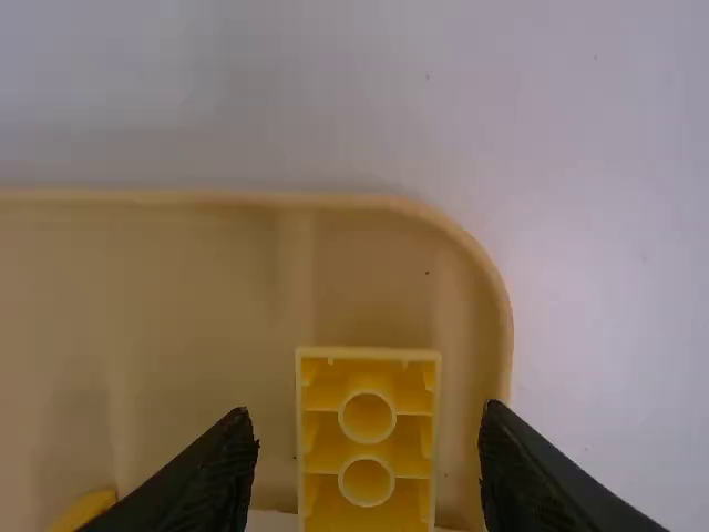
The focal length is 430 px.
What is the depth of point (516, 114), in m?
0.109
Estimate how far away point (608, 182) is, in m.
0.110
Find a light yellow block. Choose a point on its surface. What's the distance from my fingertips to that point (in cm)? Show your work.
Where the fingertips would meet: pixel (366, 427), depth ≈ 9.5 cm
Light yellow block: pixel (366, 399), depth ≈ 9.7 cm
Forward = object depth - fingertip depth = 9.7 - 9.5 = 0.2 cm
Right of the fingertips ≈ 0.0 cm
Down from the fingertips ≈ -0.5 cm
Distance = sqrt(forward^2 + right^2 + down^2) = sqrt(0.2^2 + 0.0^2 + (-0.5)^2) = 0.5 cm
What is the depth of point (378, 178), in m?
0.114
